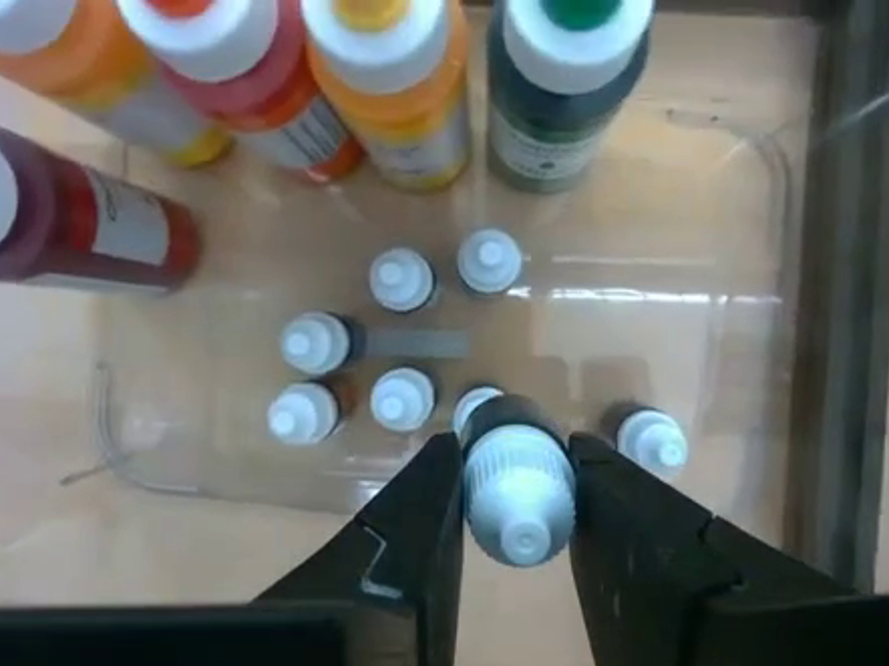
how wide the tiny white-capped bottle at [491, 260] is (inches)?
0.7
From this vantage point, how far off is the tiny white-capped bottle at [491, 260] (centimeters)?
17.2
